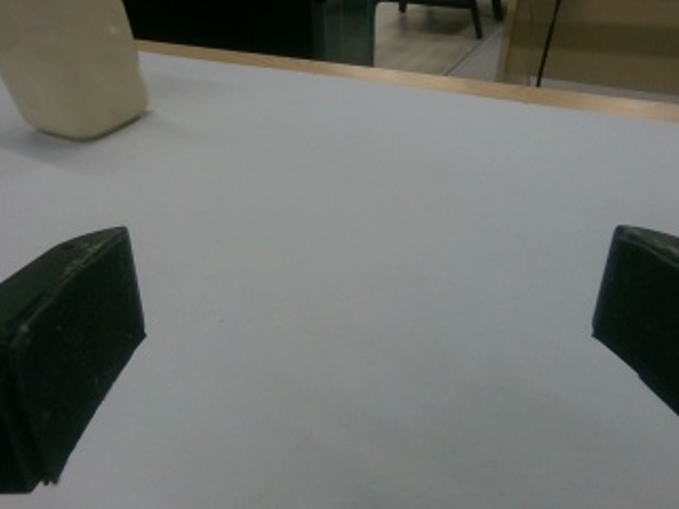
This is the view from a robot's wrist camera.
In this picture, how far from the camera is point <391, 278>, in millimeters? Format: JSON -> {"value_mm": 224}
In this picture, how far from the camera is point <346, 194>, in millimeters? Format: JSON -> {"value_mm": 286}
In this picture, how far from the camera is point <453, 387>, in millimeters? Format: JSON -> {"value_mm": 175}
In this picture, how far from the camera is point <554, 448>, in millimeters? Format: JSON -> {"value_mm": 154}
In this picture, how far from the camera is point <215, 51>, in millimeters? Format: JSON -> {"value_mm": 595}
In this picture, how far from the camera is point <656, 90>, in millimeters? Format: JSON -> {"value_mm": 1344}
